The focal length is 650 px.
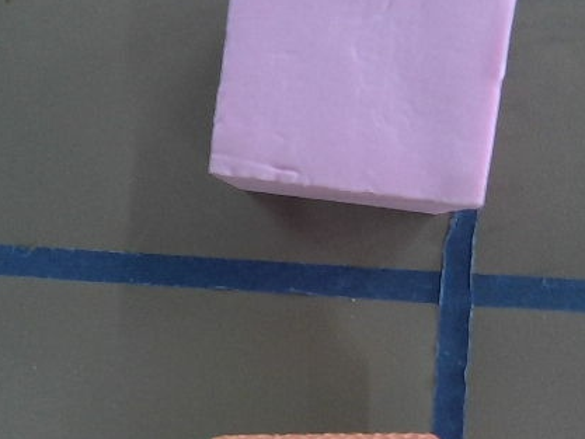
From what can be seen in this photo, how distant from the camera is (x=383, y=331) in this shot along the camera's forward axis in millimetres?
195

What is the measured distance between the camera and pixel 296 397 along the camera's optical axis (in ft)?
0.641

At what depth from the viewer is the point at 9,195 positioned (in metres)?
0.200

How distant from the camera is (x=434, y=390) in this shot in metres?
0.194

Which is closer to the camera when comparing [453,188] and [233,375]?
[453,188]

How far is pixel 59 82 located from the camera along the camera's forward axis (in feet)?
0.659

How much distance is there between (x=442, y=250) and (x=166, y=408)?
0.318ft

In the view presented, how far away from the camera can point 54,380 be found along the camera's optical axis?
19.8 centimetres

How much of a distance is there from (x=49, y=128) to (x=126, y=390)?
0.276 feet

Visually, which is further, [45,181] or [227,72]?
[45,181]

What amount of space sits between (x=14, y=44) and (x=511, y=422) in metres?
0.190

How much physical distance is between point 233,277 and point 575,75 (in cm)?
11.8

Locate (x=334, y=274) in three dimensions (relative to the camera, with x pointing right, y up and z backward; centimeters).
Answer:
(1.3, -1.7, -19.6)

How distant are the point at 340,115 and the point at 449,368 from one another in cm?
9.3

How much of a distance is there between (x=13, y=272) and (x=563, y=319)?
6.60 inches

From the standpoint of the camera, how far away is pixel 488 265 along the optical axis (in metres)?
0.195

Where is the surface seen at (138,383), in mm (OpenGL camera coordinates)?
(-47, -51, -197)

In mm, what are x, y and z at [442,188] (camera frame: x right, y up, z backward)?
(32, 7, -140)

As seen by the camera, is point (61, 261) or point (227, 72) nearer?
point (227, 72)

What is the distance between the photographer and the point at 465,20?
0.460ft

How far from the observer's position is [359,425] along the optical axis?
19.5 centimetres
